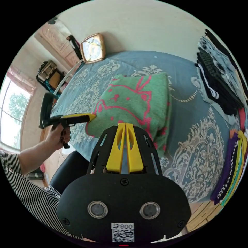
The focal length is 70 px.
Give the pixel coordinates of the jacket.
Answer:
(134, 103)

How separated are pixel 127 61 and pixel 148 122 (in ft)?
2.213

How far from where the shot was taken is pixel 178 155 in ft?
0.834

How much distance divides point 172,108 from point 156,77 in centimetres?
17.6

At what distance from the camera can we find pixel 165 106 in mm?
223

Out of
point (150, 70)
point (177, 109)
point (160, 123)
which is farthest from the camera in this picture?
point (150, 70)

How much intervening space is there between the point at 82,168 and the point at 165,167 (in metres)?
0.472

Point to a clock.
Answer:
[92, 48]

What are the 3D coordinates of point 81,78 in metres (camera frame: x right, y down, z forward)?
(-0.534, -0.591, 0.687)

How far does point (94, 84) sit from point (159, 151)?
68.5 centimetres

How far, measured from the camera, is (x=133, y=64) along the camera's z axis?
48.8cm

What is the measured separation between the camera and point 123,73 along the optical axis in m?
0.486

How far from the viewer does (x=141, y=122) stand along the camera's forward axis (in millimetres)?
240

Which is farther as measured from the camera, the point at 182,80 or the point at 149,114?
the point at 182,80

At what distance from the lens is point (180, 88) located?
33.1 centimetres

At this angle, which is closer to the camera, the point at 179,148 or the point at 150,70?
the point at 179,148

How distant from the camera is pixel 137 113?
10.02 inches

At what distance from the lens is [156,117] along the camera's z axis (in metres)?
0.226

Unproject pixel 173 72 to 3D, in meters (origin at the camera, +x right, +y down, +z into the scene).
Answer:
(0.351, -0.387, 0.367)
